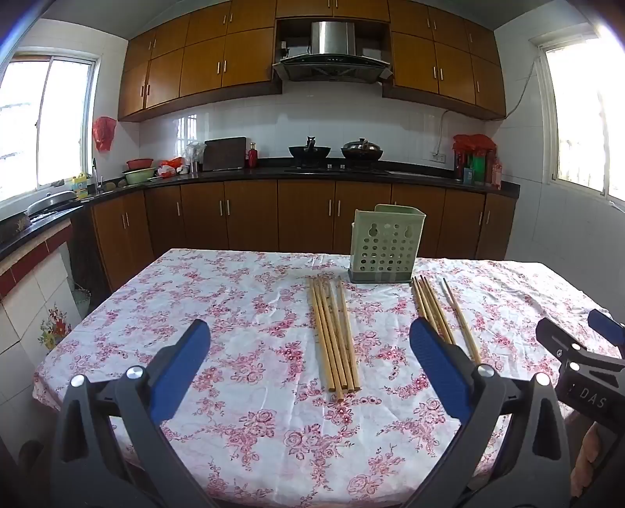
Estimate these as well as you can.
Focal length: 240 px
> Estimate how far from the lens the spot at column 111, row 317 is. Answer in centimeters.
29.9 cm
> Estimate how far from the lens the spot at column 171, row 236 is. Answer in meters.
1.694 m
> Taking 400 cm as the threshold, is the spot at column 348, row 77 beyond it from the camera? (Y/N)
N
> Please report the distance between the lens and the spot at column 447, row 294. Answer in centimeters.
41.6 cm
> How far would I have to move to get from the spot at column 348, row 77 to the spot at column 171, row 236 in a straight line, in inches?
76.8 in
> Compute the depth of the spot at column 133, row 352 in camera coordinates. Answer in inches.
9.6 in
